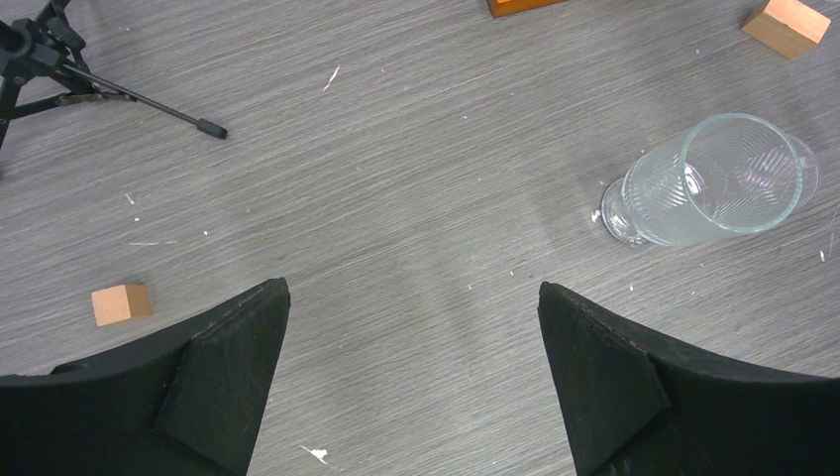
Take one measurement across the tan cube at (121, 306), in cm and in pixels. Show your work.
True span ≈ 2.5 cm
Edges: (117, 285), (124, 319)
Apparent span = √((124 - 117)² + (319 - 285)²) = 35 px
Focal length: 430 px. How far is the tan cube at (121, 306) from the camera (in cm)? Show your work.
Depth = focal length × true span / apparent span = 430 × 2.5 / 35 = 30.7 cm
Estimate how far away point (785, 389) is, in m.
0.05
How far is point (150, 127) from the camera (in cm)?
34.2
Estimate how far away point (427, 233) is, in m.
0.34
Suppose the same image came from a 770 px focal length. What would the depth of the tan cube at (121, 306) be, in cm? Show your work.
Depth = focal length × true span / apparent span = 770 × 2.5 / 35 = 55.0 cm
